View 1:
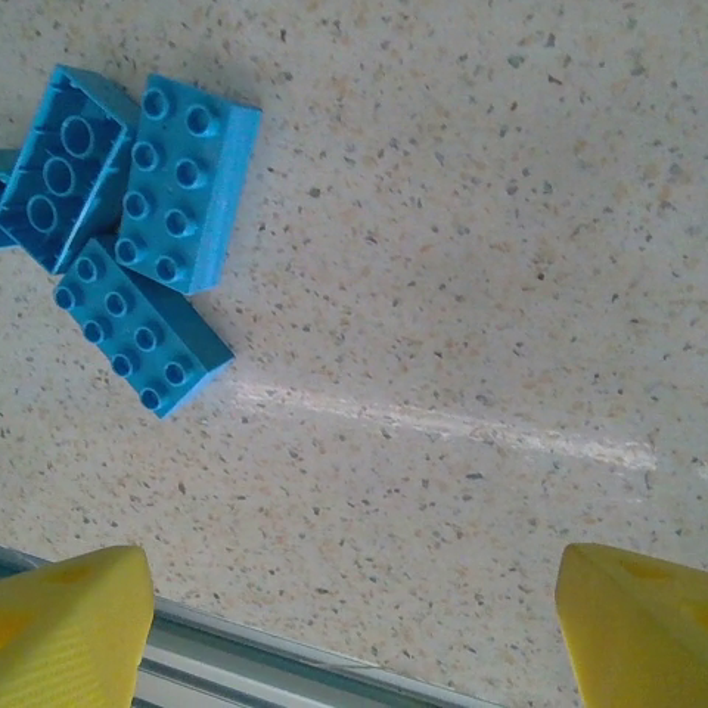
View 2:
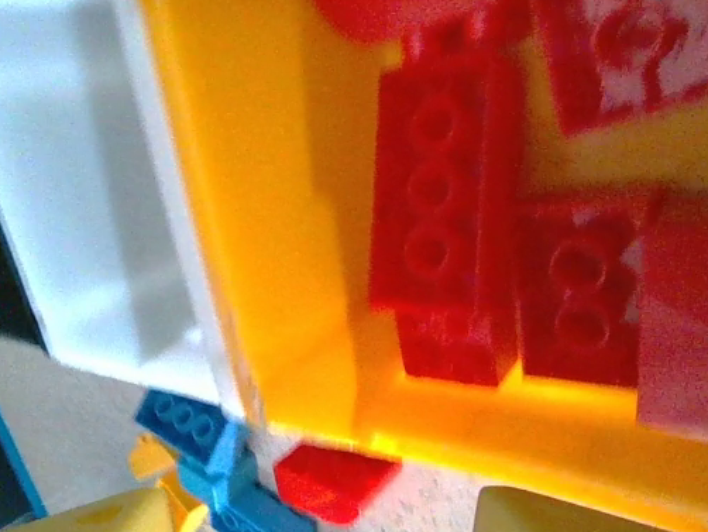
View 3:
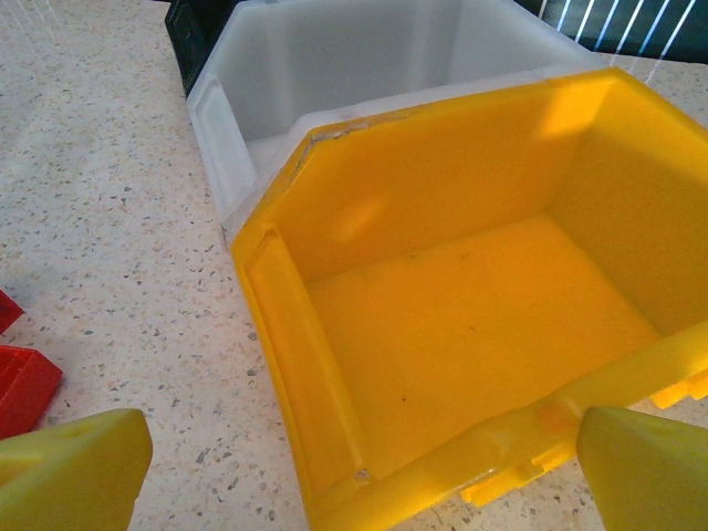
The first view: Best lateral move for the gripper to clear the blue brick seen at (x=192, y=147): right.
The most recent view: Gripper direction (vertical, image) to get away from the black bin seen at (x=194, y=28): down.
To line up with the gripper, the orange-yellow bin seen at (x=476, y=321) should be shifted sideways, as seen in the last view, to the left.
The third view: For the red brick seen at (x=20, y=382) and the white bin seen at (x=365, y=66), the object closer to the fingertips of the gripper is the red brick.
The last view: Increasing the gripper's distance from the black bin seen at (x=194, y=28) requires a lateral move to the right.
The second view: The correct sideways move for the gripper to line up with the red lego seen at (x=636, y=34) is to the right.
